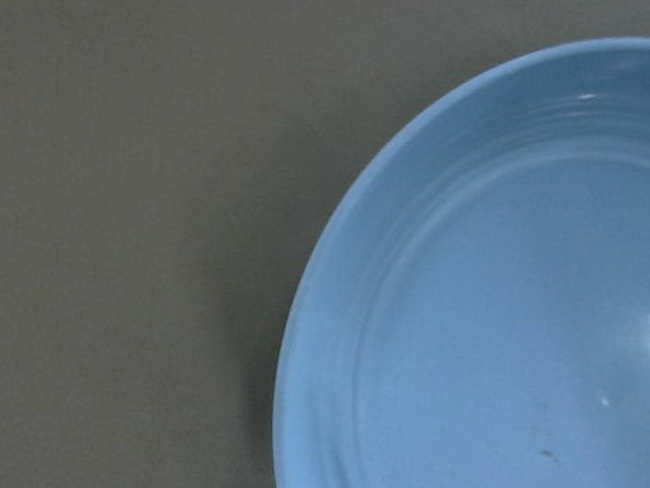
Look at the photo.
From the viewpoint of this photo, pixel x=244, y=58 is 18.1 cm away.
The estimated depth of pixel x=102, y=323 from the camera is 17.6 cm.
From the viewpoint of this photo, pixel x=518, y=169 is 18.0 cm away.
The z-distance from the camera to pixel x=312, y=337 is 16.1 cm.
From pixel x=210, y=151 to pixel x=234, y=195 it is 1.4 cm.
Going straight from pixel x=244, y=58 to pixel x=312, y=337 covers 7.9 cm.
